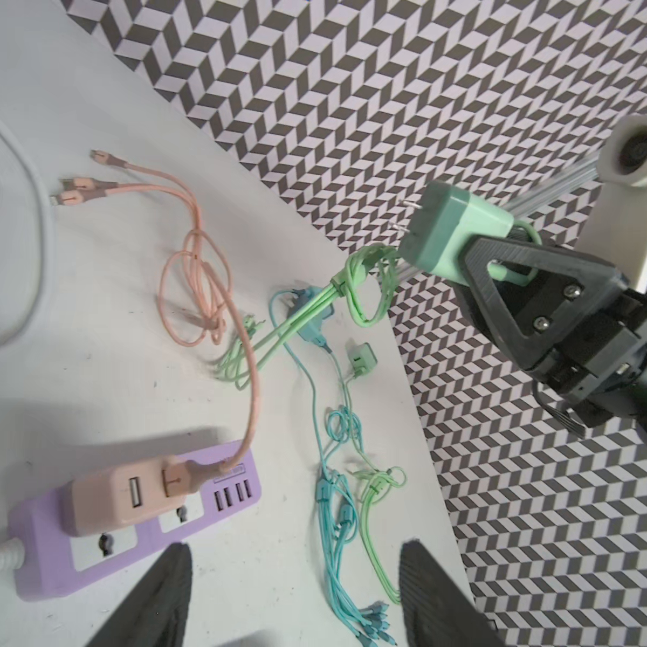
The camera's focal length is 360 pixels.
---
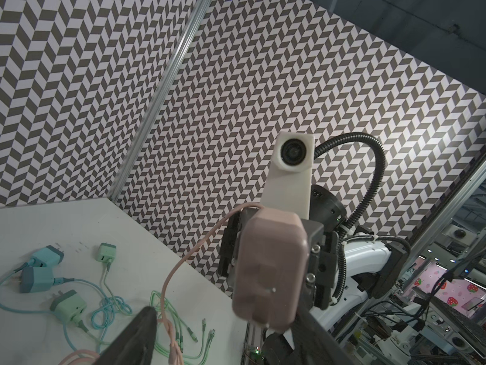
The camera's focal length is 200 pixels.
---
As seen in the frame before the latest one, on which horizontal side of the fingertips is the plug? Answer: Left
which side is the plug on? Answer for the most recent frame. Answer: Left
